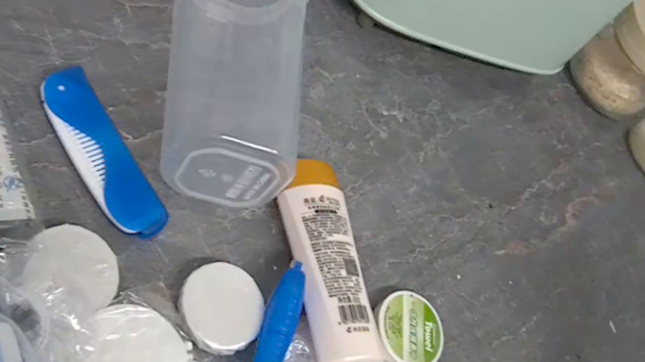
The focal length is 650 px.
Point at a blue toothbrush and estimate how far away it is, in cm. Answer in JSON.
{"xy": [98, 152], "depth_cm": 33.8}
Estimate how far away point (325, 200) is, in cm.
37.3
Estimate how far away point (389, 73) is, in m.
0.484
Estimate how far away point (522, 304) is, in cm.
45.1
